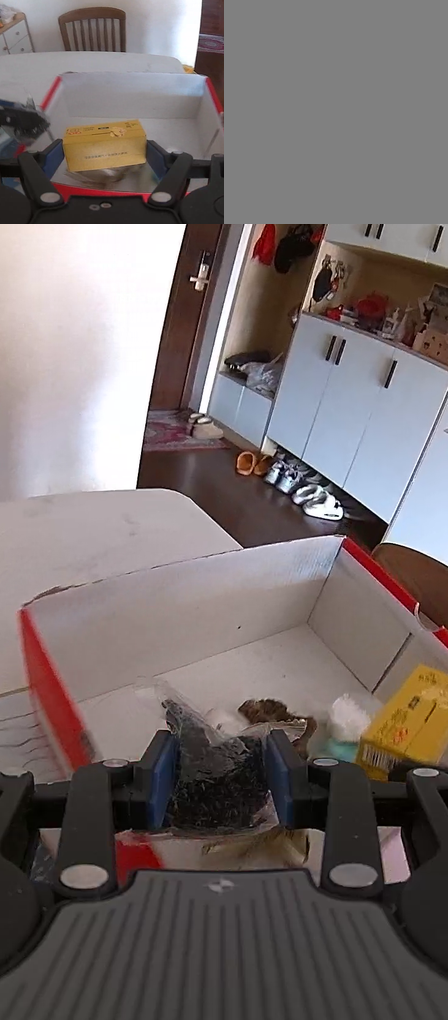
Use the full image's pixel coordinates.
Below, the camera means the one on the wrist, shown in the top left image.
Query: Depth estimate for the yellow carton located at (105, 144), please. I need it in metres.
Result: 0.131 m
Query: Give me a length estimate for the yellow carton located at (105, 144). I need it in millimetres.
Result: 60 mm
